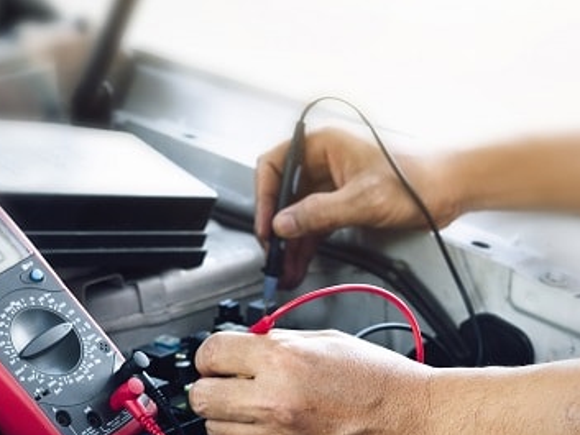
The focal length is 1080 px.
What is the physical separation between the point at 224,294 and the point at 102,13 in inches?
20.0

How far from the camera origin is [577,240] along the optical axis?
1156 mm

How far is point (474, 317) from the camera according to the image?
41.7 inches

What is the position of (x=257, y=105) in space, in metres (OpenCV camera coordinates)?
(-0.05, -0.16, 1.55)

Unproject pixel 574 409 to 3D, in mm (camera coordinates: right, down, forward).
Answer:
(204, 138, 788)

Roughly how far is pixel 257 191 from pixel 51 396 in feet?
1.38

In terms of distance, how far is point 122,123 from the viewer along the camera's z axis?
1523mm

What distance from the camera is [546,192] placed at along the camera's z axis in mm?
1201

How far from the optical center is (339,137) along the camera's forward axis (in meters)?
1.19

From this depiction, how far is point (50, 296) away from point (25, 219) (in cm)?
9

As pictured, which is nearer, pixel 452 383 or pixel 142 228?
pixel 452 383

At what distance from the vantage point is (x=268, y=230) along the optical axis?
1157 millimetres

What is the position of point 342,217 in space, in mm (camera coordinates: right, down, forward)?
(55, 0, 1135)

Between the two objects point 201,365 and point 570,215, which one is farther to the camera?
point 570,215

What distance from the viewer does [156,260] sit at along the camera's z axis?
1067 mm

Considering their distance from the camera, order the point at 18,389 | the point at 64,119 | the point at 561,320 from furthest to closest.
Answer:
the point at 64,119
the point at 561,320
the point at 18,389

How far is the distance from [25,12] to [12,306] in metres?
1.20

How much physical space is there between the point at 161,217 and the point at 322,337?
25 centimetres

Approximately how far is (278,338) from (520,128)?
52cm

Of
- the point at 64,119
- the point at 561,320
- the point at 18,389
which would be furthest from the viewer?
the point at 64,119

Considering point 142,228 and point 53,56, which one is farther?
point 53,56

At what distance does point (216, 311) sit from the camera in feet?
3.71

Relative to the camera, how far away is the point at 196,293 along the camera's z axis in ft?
3.64
